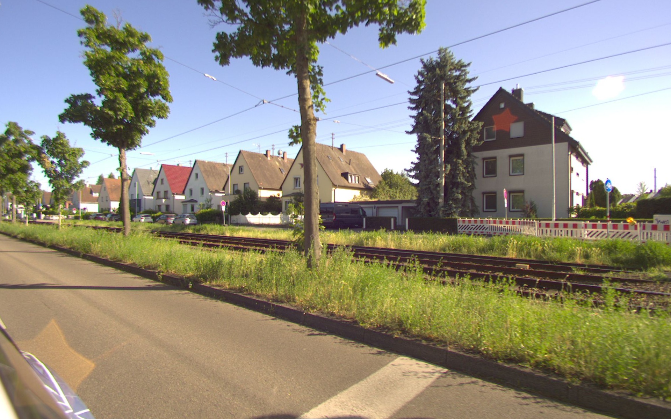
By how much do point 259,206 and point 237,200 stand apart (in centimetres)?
273

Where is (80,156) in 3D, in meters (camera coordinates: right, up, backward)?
(-14.86, 3.02, -20.75)

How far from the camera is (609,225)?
16.3 metres

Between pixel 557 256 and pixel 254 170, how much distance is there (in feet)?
146

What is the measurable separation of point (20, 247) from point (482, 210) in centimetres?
2971

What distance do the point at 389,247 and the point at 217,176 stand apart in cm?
5258

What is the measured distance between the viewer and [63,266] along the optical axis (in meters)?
9.98

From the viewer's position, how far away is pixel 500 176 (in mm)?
27915

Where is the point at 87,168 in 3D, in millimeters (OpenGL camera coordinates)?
(-13875, 2239, -19915)

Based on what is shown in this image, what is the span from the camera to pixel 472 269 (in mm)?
9666

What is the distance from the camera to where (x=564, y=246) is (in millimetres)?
10951

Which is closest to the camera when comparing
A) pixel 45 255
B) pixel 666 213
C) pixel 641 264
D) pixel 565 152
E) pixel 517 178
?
pixel 641 264

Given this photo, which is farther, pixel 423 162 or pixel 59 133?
pixel 423 162

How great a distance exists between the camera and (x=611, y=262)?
965 cm

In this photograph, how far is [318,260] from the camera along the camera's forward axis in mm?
11595

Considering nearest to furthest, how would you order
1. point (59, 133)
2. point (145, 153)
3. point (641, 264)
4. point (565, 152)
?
point (641, 264) → point (59, 133) → point (565, 152) → point (145, 153)

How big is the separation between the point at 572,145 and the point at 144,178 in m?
80.5

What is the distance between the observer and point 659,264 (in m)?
9.00

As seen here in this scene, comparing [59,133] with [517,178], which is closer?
[59,133]

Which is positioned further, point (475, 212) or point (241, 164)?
point (241, 164)

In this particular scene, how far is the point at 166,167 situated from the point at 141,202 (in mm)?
11985

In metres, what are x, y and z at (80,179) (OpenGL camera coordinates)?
(-13.92, 1.54, -19.46)

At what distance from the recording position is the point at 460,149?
28506 mm
